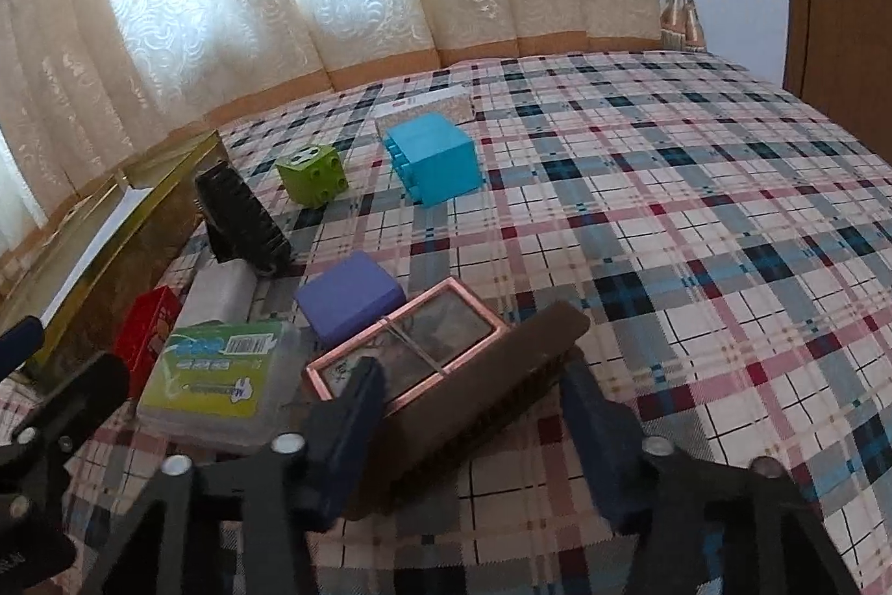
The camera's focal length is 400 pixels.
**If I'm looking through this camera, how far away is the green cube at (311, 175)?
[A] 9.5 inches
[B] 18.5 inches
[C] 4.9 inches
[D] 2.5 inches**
[A] 9.5 inches

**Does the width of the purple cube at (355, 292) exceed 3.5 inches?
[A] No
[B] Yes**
[A] No

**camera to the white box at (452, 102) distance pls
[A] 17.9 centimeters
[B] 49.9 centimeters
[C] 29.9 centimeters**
[C] 29.9 centimeters

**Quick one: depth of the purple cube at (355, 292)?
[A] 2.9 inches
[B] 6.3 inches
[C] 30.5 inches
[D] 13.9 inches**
[B] 6.3 inches

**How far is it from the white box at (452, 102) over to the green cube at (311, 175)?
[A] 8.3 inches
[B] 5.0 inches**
[B] 5.0 inches

